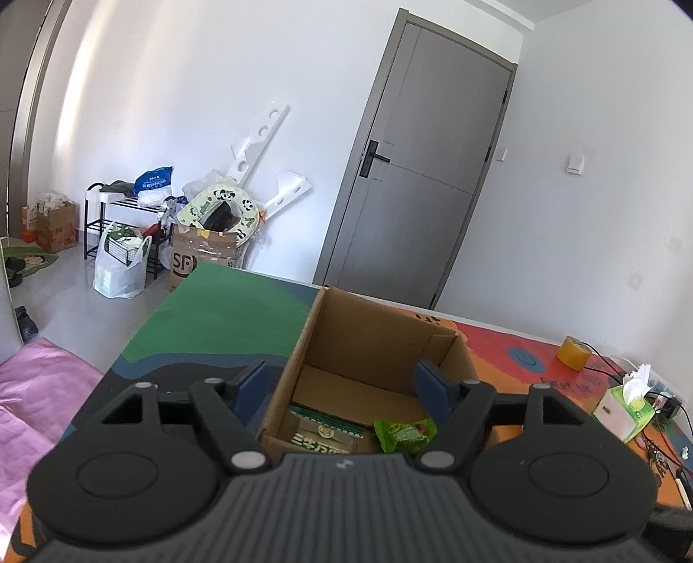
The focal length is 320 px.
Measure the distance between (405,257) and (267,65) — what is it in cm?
146.3

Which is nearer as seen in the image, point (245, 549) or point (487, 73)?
point (245, 549)

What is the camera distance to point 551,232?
119.6 centimetres

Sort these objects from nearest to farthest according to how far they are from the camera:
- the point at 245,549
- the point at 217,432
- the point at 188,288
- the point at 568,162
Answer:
the point at 245,549
the point at 217,432
the point at 188,288
the point at 568,162

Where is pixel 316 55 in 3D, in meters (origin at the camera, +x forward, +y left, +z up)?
(1.480, 0.156, 1.329)

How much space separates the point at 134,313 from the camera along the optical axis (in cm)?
138.7

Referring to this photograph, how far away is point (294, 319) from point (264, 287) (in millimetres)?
98

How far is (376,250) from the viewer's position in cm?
199.6

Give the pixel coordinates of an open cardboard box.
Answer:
[373, 342]

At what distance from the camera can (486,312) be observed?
1.575 metres

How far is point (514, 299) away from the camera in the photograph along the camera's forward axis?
1377 millimetres

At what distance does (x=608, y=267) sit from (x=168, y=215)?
1.976m

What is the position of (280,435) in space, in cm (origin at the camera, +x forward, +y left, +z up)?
(21.8, 4.6, -10.8)

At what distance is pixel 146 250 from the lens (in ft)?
4.817

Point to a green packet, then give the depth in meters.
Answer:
(405,433), 0.260 meters

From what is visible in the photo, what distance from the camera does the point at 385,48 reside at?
1487 mm

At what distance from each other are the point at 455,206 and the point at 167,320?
6.261 feet

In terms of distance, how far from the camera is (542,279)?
1.207 metres

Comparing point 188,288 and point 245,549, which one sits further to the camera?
point 188,288

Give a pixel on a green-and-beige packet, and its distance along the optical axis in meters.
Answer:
(325,435), 0.230 meters
